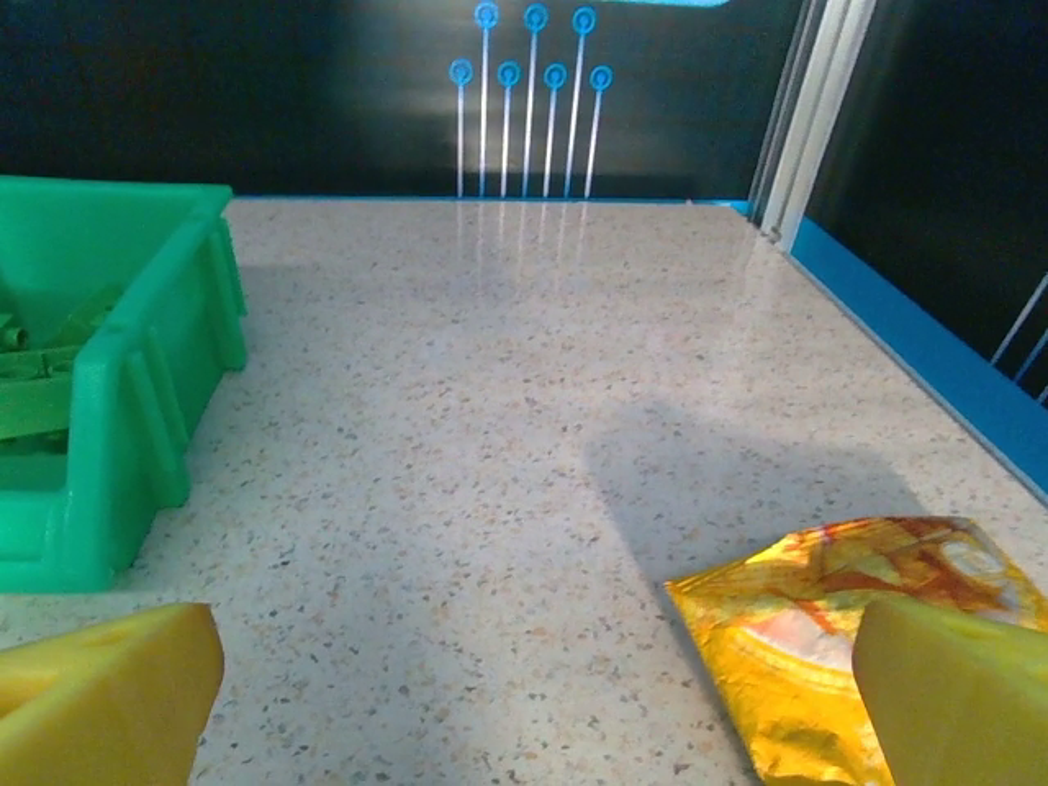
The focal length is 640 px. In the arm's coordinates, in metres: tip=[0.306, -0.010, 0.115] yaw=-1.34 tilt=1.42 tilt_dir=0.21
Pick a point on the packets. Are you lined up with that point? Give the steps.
Packets: at (819, 631)
Going straight down, the gripper lands: below the image
Error right in the image ≈ 0.087 m
Error up in the image ≈ 0.055 m
Image right, in the arm's axes = (cos(yaw), sin(yaw)) = (cos(-1.34), sin(-1.34)) = (0.229, -0.973)
Image up, in the arm's axes = (-sin(yaw), cos(yaw)) = (0.973, 0.229)
Move = error right × image right + error up × image up = 0.087 × (0.229, -0.973) + 0.055 × (0.973, 0.229) = (0.073, -0.072) m
Goal = tip + move = (0.306, -0.010) + (0.073, -0.072) = (0.379, -0.082) m
Length of the move = √(0.073² + (-0.072)²) = 0.103 m
Lined up (within 0.02 m)? 0.103 ≥ 0.02, so no
